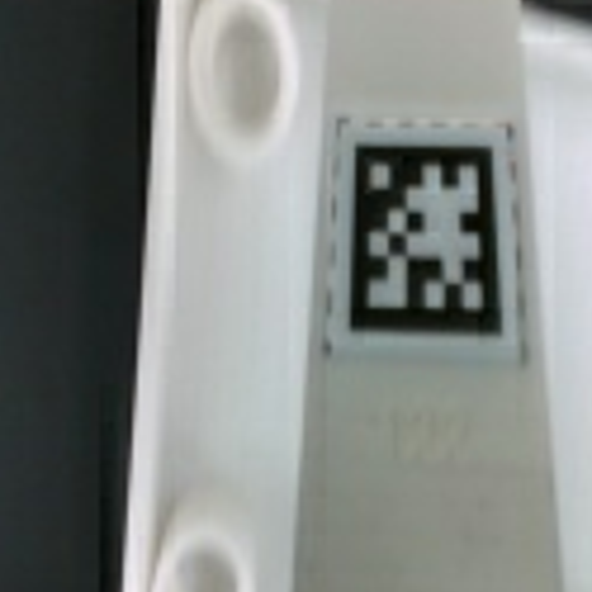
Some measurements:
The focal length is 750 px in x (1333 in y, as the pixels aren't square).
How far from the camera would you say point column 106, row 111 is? 26.2 cm
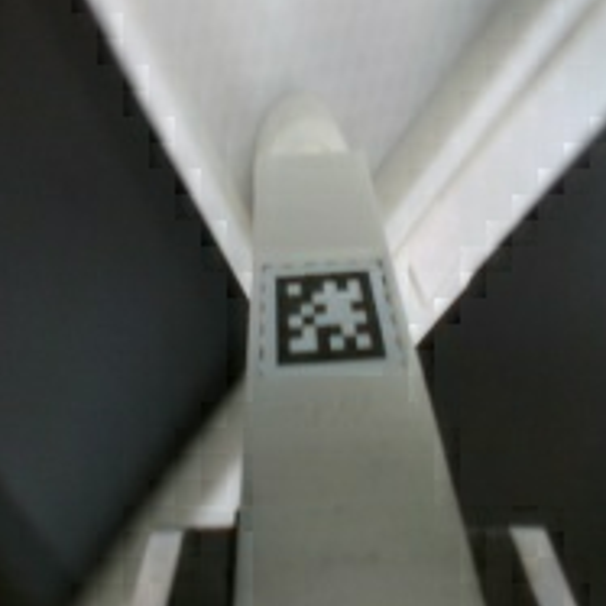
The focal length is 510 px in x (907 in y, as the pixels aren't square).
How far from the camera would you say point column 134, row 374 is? 19.6 cm
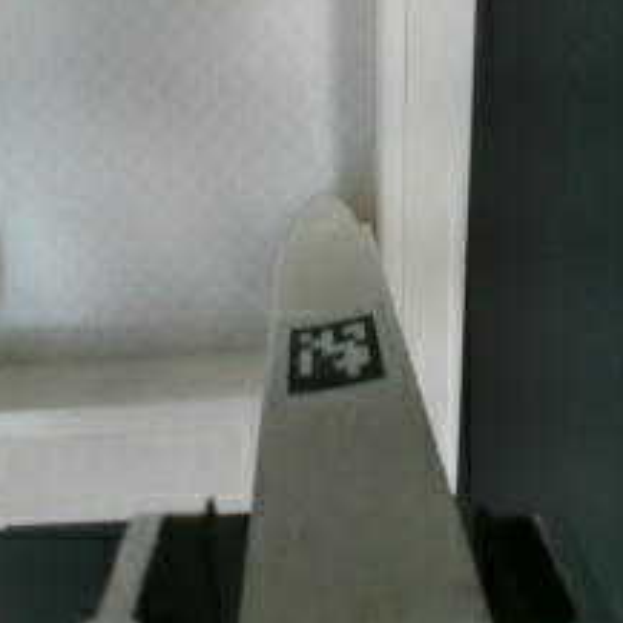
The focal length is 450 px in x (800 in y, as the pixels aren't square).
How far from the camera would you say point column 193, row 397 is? 17.1 cm
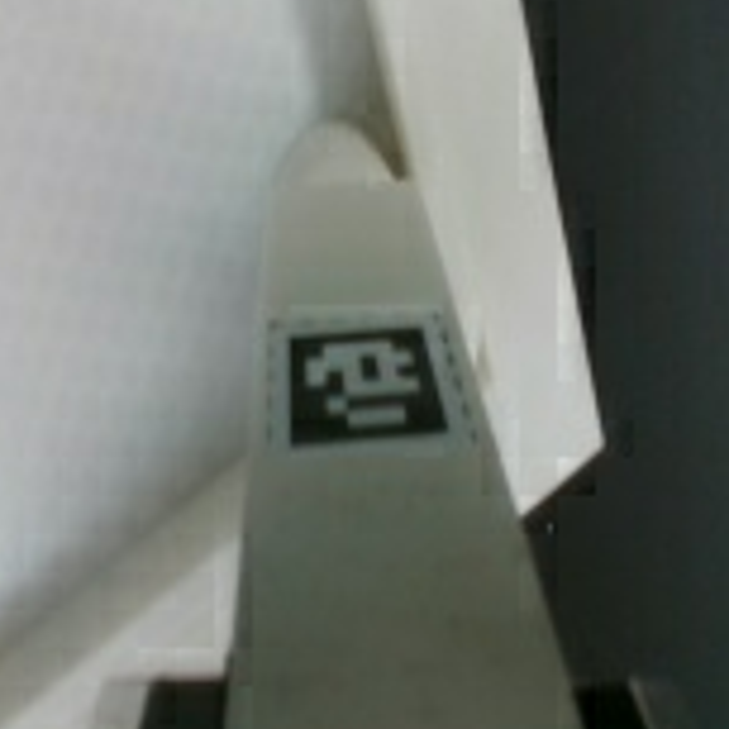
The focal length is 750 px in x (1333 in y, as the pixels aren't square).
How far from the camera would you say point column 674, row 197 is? 19.8 cm
